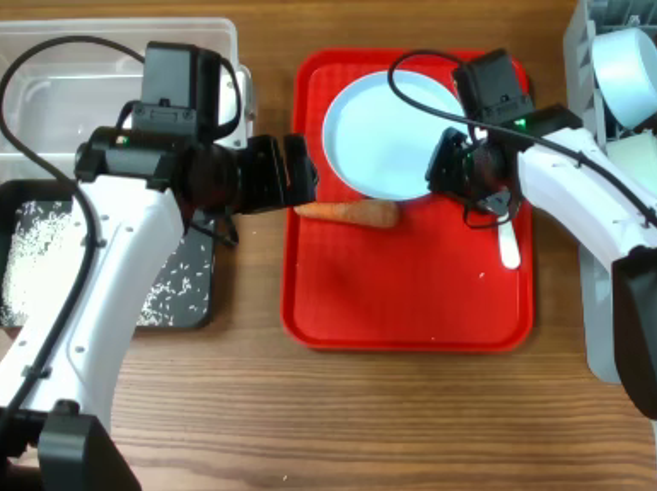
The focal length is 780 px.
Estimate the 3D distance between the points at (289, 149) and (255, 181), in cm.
4.8
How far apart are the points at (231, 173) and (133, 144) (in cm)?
13.0
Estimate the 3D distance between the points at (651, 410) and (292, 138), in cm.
40.2
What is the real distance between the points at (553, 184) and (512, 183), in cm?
7.3
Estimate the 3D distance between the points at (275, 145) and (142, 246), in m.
0.234
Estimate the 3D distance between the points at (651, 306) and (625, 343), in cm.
4.9
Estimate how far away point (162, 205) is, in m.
0.523
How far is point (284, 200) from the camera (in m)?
0.713
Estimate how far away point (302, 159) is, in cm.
72.2
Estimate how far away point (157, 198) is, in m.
0.520
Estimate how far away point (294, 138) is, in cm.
72.9
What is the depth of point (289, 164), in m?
0.726
